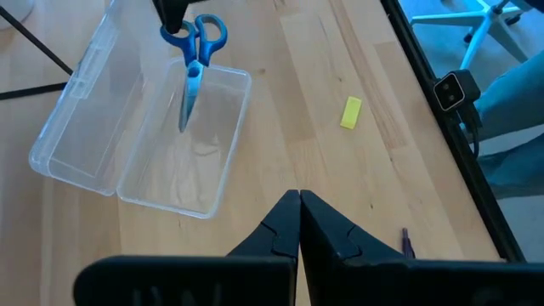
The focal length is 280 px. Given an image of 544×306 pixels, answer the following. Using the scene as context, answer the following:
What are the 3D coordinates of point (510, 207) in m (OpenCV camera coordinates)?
(1.110, 0.242, 1.278)

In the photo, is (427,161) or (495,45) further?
(495,45)

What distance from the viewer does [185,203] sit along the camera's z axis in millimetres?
366

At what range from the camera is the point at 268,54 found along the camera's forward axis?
445 millimetres

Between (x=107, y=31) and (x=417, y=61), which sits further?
(x=417, y=61)

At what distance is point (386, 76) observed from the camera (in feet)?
1.45

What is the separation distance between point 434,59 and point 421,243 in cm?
150.6

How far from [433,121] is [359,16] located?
8.75 inches

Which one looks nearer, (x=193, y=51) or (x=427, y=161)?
(x=193, y=51)

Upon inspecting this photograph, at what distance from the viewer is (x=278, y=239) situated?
66 mm

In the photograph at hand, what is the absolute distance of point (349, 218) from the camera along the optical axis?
0.37 meters

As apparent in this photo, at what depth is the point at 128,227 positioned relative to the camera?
1.161 ft

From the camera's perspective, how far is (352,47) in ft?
1.51

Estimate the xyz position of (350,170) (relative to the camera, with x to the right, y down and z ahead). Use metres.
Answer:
(0.108, 0.020, 0.390)

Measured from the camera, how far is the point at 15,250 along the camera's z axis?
339 millimetres

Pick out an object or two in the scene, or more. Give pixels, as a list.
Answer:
- clear plastic case (174, 161)

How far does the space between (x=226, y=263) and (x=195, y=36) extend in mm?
320

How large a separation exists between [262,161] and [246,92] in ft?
0.37
